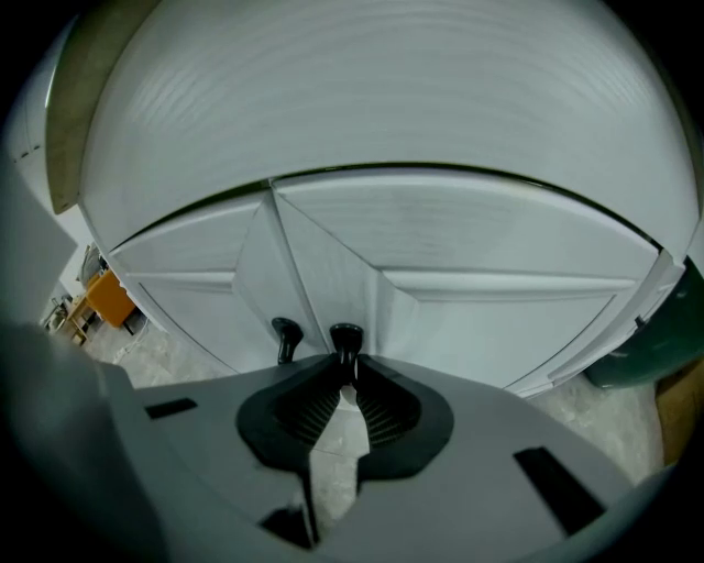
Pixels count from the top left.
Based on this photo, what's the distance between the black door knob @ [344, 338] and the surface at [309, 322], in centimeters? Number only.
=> 2.5
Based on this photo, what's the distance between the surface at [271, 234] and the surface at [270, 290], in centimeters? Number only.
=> 4.0
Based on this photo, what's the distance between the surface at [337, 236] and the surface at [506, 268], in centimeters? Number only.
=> 8.1
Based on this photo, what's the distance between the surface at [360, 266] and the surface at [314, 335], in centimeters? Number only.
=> 6.7
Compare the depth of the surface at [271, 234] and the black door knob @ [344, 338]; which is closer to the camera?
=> surface at [271, 234]
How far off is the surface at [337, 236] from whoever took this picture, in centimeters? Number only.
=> 6.7
